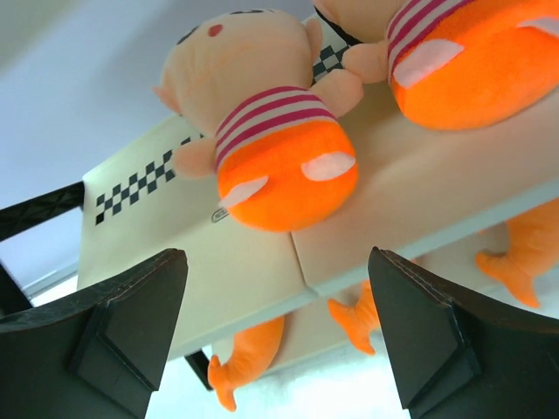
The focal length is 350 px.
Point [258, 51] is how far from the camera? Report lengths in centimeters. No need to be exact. It's roughly 21 centimetres from the lens.
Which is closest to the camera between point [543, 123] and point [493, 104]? It looks like point [493, 104] is nearer.
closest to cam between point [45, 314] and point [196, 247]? Point [45, 314] is in front.
